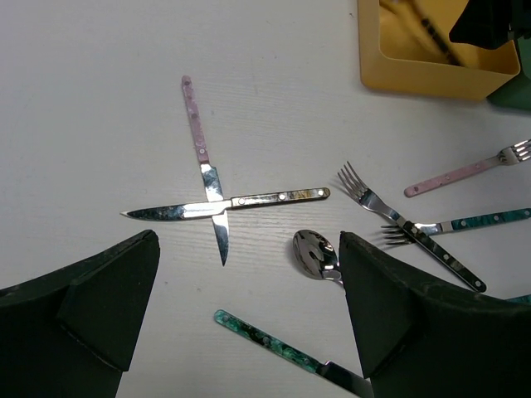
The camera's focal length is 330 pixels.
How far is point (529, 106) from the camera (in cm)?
44.4
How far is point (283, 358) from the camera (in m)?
0.328
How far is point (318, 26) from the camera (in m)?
0.454
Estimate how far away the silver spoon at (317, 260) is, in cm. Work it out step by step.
True size ≈ 5.8 cm
Endpoints: (305, 230), (326, 279)
Size in pixels = √((326 − 305)² + (279 − 230)²) = 53 px
Distance from the camera = focal length × true size / size in pixels = 330 × 5.8 / 53 = 36.1 cm
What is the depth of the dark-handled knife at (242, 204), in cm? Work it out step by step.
True size ≈ 22.0 cm
Endpoints: (134, 218), (329, 193)
Size in pixels = √((329 − 134)² + (218 − 193)²) = 197 px
Distance from the camera = focal length × true size / size in pixels = 330 × 22.0 / 197 = 36.9 cm
